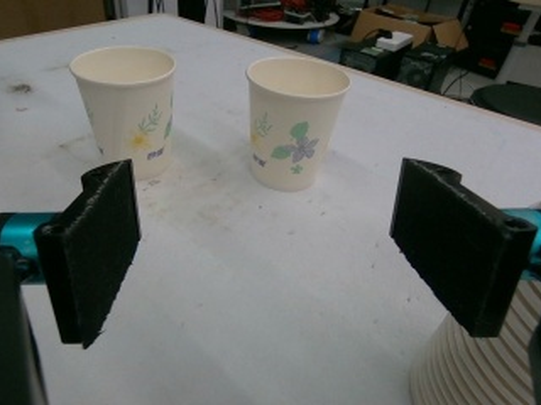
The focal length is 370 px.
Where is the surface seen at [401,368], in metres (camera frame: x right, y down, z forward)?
(0.062, 0.080, 0.182)

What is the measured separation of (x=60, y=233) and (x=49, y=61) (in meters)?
0.489

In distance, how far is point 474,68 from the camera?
2.680m

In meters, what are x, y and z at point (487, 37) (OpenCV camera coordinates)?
(1.429, -1.092, 2.555)

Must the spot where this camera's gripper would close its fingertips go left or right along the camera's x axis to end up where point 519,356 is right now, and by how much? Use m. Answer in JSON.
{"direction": "right", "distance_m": 0.075}

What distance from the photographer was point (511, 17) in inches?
95.02

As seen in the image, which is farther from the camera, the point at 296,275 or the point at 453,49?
the point at 453,49

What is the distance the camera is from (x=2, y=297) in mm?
53

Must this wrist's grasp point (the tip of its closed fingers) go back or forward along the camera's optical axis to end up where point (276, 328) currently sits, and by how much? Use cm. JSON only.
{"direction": "forward", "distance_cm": 7.7}

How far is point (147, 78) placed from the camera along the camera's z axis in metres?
0.275

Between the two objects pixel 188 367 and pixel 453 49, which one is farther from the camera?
pixel 453 49

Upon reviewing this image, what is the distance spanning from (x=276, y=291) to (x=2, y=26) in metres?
1.929

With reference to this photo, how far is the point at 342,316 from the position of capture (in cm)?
20.1

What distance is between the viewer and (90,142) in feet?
1.006

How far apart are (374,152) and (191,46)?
1.125 feet

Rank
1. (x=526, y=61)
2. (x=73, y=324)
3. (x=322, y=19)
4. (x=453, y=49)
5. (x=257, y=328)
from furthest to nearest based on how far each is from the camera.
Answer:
(x=322, y=19) > (x=453, y=49) > (x=526, y=61) > (x=257, y=328) > (x=73, y=324)

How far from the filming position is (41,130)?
1.028ft

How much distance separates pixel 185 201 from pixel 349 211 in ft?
0.387

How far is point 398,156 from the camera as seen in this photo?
0.339m

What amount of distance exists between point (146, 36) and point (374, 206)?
0.471 metres

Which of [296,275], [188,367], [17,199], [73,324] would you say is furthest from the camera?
[17,199]

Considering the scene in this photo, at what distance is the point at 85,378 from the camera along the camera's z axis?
158 mm

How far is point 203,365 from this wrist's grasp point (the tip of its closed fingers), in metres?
0.096

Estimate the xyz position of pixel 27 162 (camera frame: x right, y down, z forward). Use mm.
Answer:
(-193, -32, 275)

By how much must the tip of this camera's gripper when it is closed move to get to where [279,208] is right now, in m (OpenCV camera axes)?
(0.008, -0.002, 0.152)

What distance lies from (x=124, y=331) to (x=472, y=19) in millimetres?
3085

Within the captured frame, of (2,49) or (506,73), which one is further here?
(506,73)
